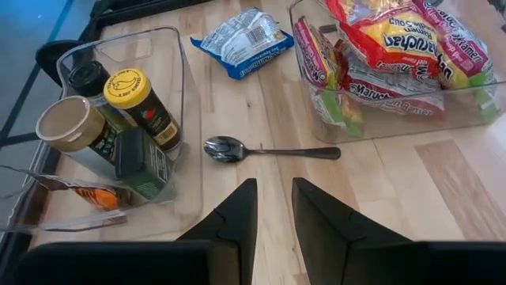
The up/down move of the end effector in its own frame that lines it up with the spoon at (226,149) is 6.1 cm down.
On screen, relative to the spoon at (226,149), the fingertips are lower.
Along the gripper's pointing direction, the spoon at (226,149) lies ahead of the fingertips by 20.8 cm.
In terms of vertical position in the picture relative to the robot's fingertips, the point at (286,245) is further down.
